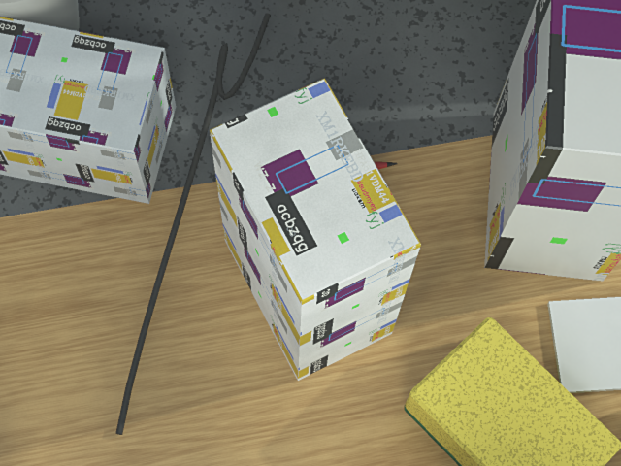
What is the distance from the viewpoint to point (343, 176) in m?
0.532

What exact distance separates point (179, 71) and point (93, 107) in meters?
0.105

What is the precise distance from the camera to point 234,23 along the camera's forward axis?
0.735 m

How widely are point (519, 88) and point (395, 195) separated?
113 millimetres

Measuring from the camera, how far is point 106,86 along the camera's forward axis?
0.633 metres

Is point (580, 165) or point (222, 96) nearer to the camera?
point (580, 165)

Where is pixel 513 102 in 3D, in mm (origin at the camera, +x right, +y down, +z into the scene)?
(113, -72, 634)

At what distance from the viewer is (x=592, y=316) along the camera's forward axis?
666 millimetres

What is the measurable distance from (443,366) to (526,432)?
0.055 meters

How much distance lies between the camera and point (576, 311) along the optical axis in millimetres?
667

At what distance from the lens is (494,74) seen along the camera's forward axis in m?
0.726

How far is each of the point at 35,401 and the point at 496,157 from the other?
30.2 cm

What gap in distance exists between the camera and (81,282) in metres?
0.671

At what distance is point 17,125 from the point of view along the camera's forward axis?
0.624m

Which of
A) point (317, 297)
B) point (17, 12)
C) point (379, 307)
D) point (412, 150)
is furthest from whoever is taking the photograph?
point (412, 150)

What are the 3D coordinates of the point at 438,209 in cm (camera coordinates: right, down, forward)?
(7.7, -1.4, 69.2)

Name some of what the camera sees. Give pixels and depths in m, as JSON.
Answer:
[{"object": "box", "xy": [312, 226], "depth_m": 0.523}]

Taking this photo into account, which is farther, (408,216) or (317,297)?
(408,216)
